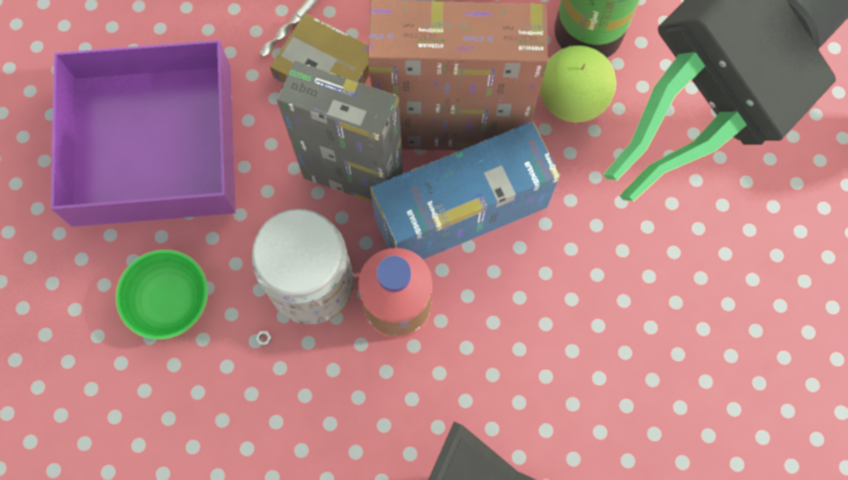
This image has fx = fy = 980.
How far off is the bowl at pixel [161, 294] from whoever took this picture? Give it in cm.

98.1 cm.

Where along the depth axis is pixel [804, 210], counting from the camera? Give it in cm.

101.1 cm.

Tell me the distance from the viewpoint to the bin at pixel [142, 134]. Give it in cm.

102.9 cm.

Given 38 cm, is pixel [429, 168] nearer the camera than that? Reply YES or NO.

NO.

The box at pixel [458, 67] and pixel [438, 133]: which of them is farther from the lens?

Pixel [438, 133].

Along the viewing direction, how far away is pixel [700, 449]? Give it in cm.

94.4 cm.

